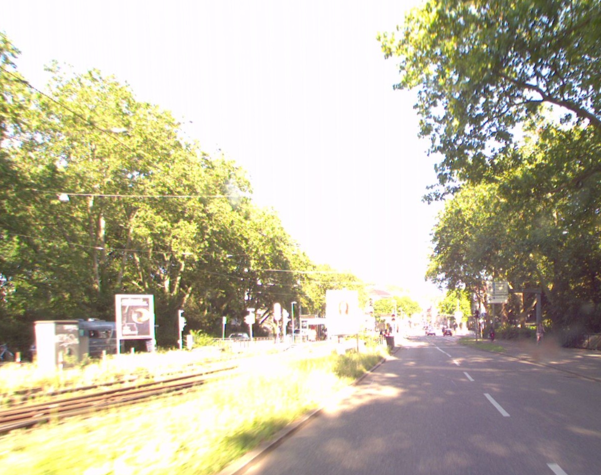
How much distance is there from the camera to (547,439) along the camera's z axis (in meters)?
5.71

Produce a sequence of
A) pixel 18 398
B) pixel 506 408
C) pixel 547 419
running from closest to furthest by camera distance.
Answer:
pixel 547 419 < pixel 506 408 < pixel 18 398

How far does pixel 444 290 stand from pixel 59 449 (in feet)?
201

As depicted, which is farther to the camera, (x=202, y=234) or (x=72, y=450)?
(x=202, y=234)

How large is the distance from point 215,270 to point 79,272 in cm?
2127

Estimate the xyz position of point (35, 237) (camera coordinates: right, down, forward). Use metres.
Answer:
(-18.62, 0.48, 42.75)

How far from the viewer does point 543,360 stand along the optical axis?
62.8ft

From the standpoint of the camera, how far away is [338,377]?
1249 centimetres

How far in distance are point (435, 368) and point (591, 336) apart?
1481cm

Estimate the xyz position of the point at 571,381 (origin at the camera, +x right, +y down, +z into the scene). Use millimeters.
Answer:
(7707, 3950, 12245)

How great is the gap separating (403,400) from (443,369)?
792 cm

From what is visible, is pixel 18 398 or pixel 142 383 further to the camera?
pixel 142 383

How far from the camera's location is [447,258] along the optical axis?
52.3 meters

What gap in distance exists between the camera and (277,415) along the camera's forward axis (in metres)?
7.57

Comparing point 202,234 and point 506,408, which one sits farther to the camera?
point 202,234

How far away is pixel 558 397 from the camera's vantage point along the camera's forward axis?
9247 millimetres

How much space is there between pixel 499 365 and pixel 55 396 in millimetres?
14810

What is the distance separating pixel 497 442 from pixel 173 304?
52805mm

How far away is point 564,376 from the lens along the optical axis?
1364 cm

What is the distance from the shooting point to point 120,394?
14916 millimetres

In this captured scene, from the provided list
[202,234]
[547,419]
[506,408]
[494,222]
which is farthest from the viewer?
[202,234]

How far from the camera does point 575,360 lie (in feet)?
60.2

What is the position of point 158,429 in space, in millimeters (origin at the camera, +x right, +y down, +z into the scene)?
(-1752, 2458, 6624)
